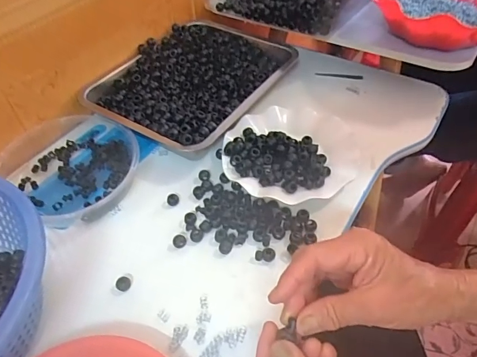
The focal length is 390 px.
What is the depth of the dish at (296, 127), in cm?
54.9
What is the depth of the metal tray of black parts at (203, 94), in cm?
64.5
